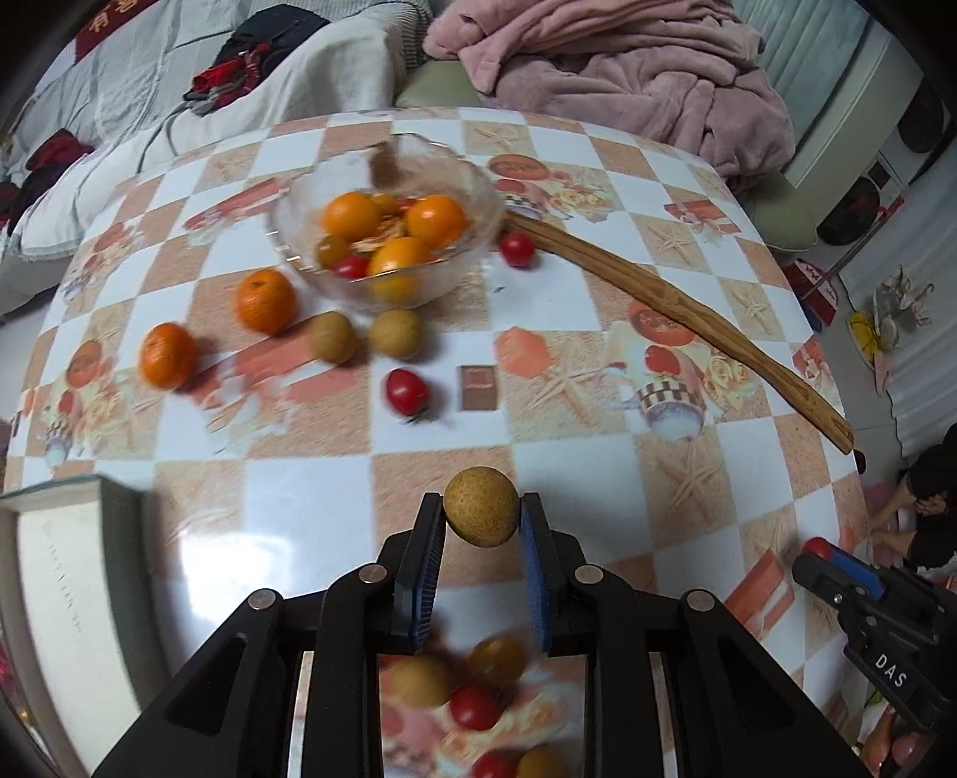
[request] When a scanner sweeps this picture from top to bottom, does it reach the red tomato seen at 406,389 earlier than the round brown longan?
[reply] yes
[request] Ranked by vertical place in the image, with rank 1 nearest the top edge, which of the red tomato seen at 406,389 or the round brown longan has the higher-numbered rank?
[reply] the round brown longan
